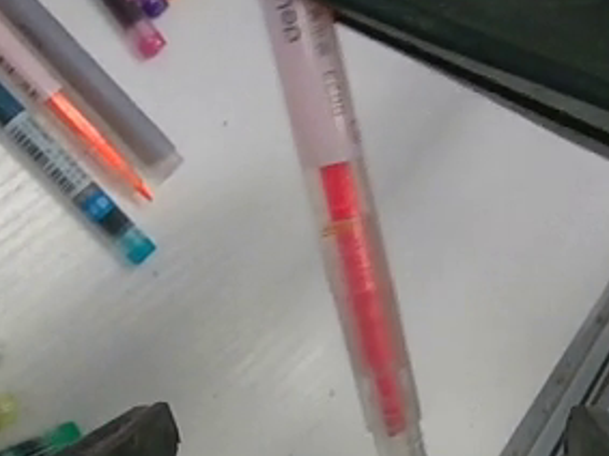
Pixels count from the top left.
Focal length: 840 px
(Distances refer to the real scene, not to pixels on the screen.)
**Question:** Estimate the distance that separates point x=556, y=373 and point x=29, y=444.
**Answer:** around 9.6 inches

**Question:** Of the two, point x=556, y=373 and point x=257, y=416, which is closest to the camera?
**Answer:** point x=257, y=416

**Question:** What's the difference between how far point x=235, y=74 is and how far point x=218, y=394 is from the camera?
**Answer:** around 1.9 inches

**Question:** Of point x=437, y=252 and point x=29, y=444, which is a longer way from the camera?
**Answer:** point x=437, y=252

